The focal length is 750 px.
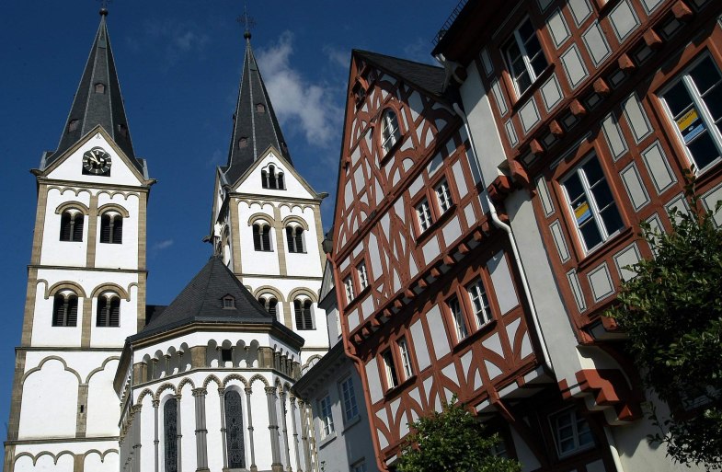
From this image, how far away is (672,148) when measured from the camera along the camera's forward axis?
34.8 feet

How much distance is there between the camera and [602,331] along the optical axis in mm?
11688

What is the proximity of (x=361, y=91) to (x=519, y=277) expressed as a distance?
875 centimetres

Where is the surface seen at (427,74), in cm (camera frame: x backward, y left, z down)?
(-1958, -172, -419)

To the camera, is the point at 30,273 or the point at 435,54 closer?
the point at 435,54

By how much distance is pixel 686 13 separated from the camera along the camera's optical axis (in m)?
10.5

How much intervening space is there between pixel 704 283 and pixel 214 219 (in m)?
49.4

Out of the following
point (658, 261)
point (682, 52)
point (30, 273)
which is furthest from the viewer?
point (30, 273)

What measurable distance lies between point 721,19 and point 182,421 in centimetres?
2222

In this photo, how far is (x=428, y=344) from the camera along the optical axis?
16.6 m

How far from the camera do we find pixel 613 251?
452 inches

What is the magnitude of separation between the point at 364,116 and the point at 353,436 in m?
9.13

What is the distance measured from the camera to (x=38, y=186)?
45.4 metres

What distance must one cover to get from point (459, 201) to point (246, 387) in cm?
1544

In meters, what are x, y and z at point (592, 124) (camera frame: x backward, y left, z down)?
(-12.20, -3.76, -1.80)

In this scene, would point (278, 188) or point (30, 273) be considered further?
point (278, 188)

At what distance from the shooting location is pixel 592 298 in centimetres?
1185

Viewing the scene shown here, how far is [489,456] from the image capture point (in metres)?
13.5

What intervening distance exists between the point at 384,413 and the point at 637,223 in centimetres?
902

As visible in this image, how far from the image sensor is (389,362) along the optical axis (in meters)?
18.5

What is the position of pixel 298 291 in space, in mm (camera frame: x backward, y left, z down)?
(-45312, 3768, 3324)

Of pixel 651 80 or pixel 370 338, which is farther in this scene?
pixel 370 338

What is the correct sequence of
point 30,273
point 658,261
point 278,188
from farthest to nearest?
point 278,188 → point 30,273 → point 658,261
